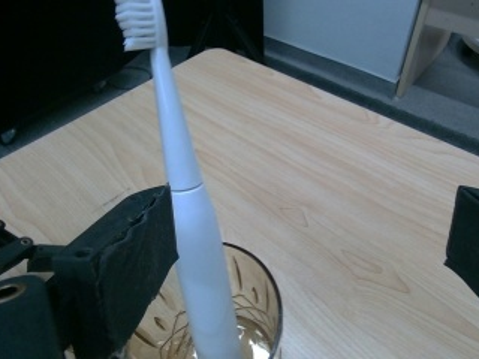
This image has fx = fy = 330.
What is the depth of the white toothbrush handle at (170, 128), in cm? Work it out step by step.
True size ≈ 5.7 cm
Edge pixels: (150, 51), (187, 189)
Apparent size = √((187 - 150)² + (189 - 51)²) = 143 px
Depth = focal length × true size / apparent size = 330 × 5.7 / 143 = 13.2 cm
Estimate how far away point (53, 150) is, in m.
0.362
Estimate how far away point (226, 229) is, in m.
0.293
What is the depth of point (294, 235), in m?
0.289
